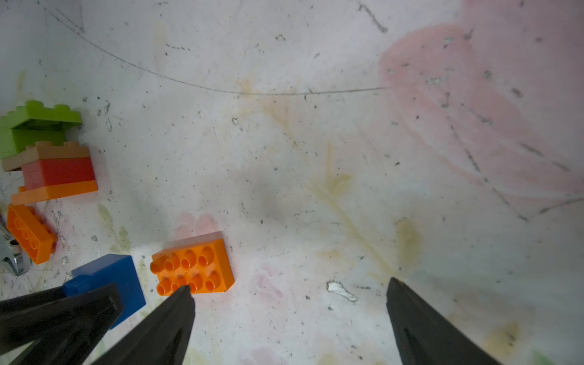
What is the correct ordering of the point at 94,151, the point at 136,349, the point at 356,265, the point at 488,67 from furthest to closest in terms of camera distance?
the point at 94,151 > the point at 356,265 > the point at 488,67 > the point at 136,349

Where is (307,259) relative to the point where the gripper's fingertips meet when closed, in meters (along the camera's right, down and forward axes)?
(0.010, -0.005, 0.029)

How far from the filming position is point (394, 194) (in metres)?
0.10

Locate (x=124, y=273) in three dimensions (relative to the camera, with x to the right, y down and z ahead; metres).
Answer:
(-0.098, 0.053, 0.122)

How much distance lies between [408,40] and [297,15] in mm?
57

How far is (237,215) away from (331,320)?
8.4 centimetres

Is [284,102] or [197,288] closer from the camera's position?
[284,102]

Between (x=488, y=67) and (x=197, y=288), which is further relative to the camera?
(x=197, y=288)

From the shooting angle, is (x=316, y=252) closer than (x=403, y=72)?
No

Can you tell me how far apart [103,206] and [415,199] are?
0.25m

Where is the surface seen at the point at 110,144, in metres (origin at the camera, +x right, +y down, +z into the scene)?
(-0.151, -0.027, 0.173)

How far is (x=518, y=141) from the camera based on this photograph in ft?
0.28

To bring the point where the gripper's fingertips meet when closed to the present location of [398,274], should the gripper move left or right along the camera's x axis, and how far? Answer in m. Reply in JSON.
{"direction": "right", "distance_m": 0.057}

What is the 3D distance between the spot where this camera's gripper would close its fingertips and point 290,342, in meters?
0.07

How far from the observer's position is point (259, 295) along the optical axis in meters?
0.14

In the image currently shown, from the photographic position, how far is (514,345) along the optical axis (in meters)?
0.09

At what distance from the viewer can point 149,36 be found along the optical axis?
0.473 feet

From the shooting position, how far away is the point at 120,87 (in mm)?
160

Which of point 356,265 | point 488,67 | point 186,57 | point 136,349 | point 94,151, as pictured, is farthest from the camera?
point 94,151

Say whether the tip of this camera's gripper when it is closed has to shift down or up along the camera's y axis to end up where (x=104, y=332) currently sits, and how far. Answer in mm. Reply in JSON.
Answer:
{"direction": "down", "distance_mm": 23}

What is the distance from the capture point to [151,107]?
152mm

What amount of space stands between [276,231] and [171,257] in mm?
83

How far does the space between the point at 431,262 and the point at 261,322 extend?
113mm

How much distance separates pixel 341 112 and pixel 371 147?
0.076ft

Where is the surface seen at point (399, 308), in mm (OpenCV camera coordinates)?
(47, 51, 87)

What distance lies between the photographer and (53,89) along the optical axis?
191 millimetres

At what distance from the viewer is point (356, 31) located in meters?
0.10
